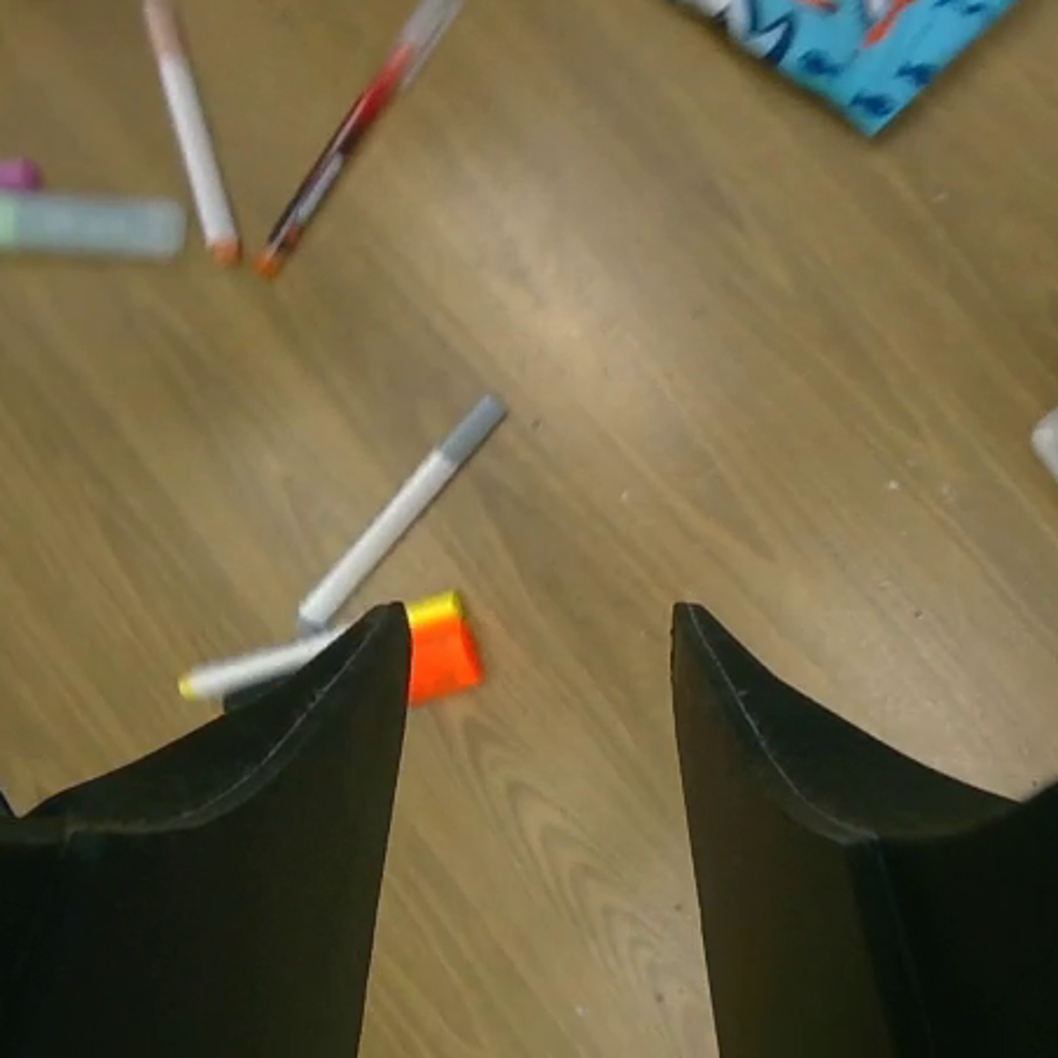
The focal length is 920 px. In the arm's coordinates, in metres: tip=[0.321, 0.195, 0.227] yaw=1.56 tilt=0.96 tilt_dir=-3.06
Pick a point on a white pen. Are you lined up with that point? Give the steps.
White pen: at (188, 117)
Spot straight below the gripper: (630, 594)
Offset right in the image ≈ -0.188 m
Offset up in the image ≈ 0.206 m
Image right, in the arm's axes = (cos(yaw), sin(yaw)) = (cos(1.56), sin(1.56)) = (0.011, 1.000)
Image up, in the arm's axes = (-sin(yaw), cos(yaw)) = (-1.000, 0.011)
Move = offset right * image right + offset up * image up = -0.188 * (0.011, 1.000) + 0.206 * (-1.000, 0.011) = (-0.208, -0.186) m
Goal = tip + move = (0.321, 0.195) + (-0.208, -0.186) = (0.113, 0.009) m
Length of the move = sqrt((-0.208)^2 + (-0.186)^2) = 0.279 m
Lined up (within 0.02 m)? 0.279 >= 0.02, so no
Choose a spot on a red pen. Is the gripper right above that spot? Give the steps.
Red pen: at (433, 17)
Spot straight below the gripper: (630, 594)
Offset right in the image ≈ -0.080 m
Offset up in the image ≈ 0.242 m
Image right, in the arm's axes = (cos(yaw), sin(yaw)) = (cos(1.56), sin(1.56)) = (0.011, 1.000)
Image up, in the arm's axes = (-sin(yaw), cos(yaw)) = (-1.000, 0.011)
Move = offset right * image right + offset up * image up = -0.080 * (0.011, 1.000) + 0.242 * (-1.000, 0.011) = (-0.243, -0.077) m
Goal = tip + move = (0.321, 0.195) + (-0.243, -0.077) = (0.078, 0.118) m
Length of the move = sqrt((-0.243)^2 + (-0.077)^2) = 0.255 m
Lined up (within 0.02 m)? 0.255 >= 0.02, so no
